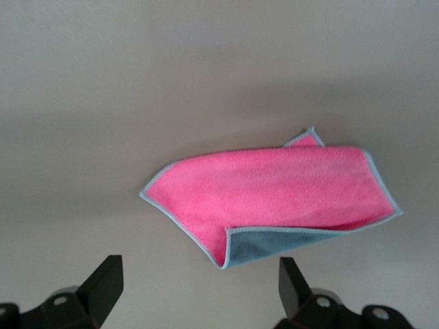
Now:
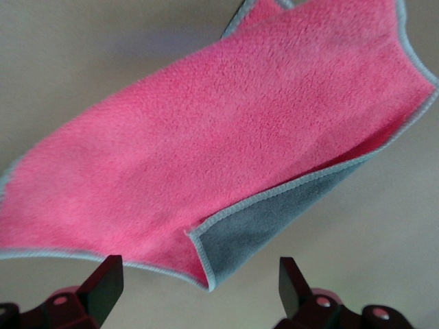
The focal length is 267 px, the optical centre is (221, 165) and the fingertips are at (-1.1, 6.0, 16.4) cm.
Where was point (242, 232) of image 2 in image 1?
[253, 244]
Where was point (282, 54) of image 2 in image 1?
[308, 164]
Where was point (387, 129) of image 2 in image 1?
[360, 223]
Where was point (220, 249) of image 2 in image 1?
[238, 247]
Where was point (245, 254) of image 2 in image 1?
[249, 257]
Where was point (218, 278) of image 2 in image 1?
[230, 262]
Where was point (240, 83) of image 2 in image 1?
[283, 169]
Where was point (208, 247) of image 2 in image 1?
[232, 242]
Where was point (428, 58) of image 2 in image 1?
[397, 193]
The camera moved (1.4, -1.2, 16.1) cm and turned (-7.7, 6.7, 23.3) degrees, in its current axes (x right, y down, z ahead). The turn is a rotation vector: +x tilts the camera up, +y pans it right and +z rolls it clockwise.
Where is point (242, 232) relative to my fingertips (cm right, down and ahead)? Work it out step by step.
In image 1: (253, 244)
Lens distortion: small
With the camera's turn undone = (253, 244) rotated by (7.7, -6.7, -23.3) degrees = (242, 194)
Shift in y = 194 - 232 = -38 px
Pixels from centre = 194 - 165 = 29 px
Depth = (focal length × move down - pixels from centre × move ahead) / shift = (267 × (-1.2) - 29 × 16.1) / (-38) = (-320.4 - 466.9) / (-38) = -787.3 / (-38) = 20.7 cm
Right of the camera = (x - centre x) × depth / focal length = (242 - 221) × 20.7 / 267 = 1.6 cm
Down from the camera = (y - centre y) × depth / focal length = (232 - 165) × 20.7 / 267 = 5.2 cm
From the fingertips = (right, down, depth) - fingertips = (1.6, 5.2, 20.7) - (-1.1, 6.0, 16.4) = (2.7, -0.8, 4.3) cm
Would closing now pinch that exact spot? no
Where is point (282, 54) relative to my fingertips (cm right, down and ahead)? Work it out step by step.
In image 1: (308, 164)
Lens distortion: small
With the camera's turn undone = (308, 164) rotated by (7.7, -6.7, -23.3) degrees = (262, 101)
Shift in y = 101 - 54 = 47 px
Pixels from centre = 101 - 165 = -64 px
Depth = (focal length × move down - pixels from centre × move ahead) / shift = (267 × (-1.2) - (-64) × 16.1) / 47 = (-320.4 - (-1030.4)) / 47 = 710 / 47 = 15.1 cm
Right of the camera = (x - centre x) × depth / focal length = (282 - 221) × 15.1 / 267 = 3.4 cm
Down from the camera = (y - centre y) × depth / focal length = (54 - 165) × 15.1 / 267 = -6.3 cm
From the fingertips = (right, down, depth) - fingertips = (3.4, -6.3, 15.1) - (-1.1, 6.0, 16.4) = (4.5, -12.3, -1.3) cm
Would closing now pinch that exact spot? no
